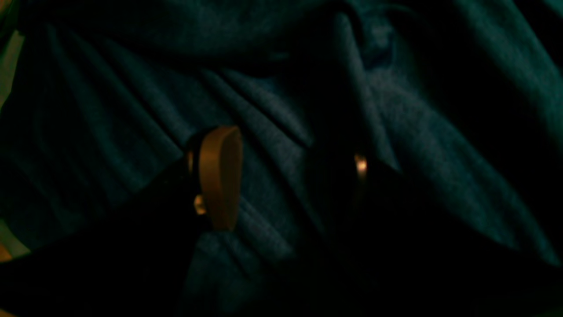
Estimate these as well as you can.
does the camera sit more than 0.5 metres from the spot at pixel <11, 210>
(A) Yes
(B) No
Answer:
(B) No
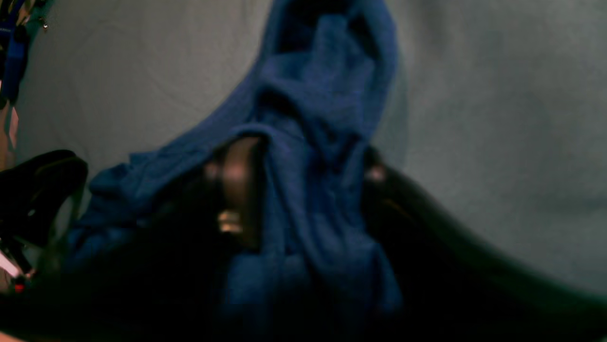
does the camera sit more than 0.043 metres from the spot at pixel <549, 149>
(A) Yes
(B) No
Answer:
(A) Yes
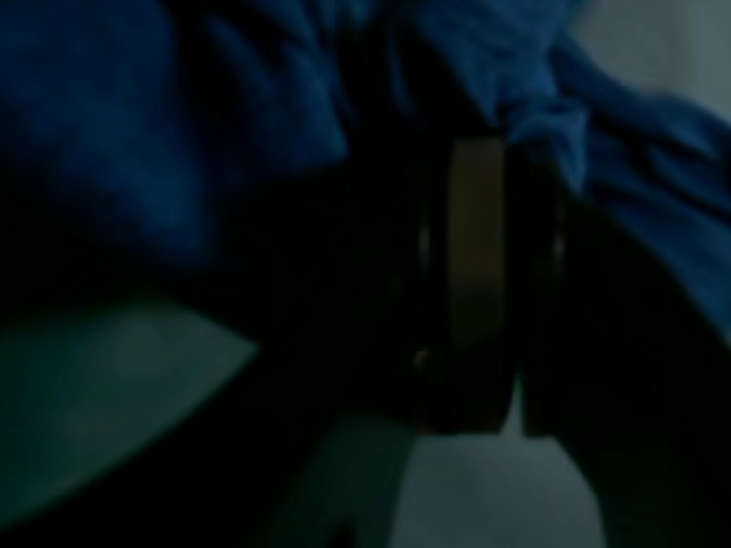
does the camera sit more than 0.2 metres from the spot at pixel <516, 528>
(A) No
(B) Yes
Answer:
(B) Yes
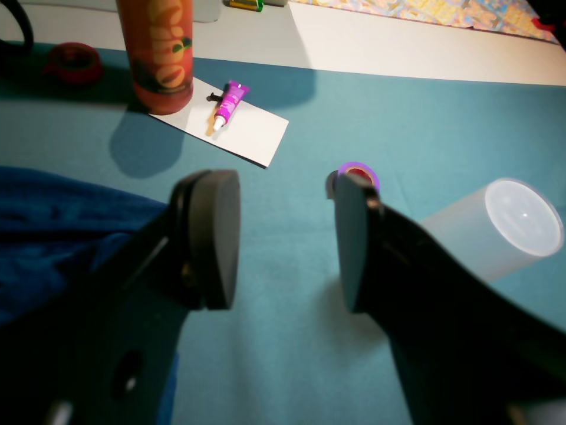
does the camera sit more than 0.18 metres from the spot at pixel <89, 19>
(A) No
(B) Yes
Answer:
(B) Yes
